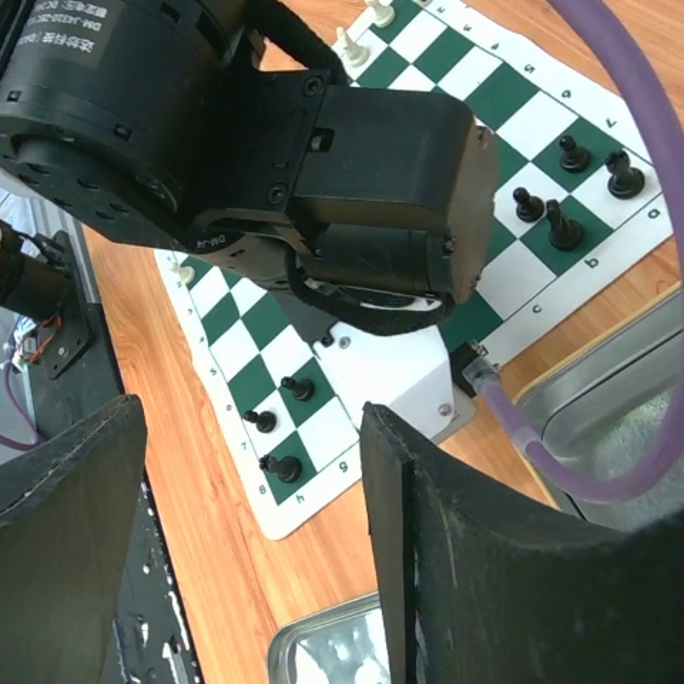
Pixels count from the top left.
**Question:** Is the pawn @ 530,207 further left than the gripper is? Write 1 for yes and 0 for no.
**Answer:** 0

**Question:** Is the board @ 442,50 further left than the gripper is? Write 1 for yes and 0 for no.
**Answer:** 0

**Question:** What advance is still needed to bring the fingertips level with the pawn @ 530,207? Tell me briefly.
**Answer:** About 20.4 cm along the axis.

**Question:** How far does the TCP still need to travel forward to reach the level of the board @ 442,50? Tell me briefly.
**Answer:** 37.0 cm.

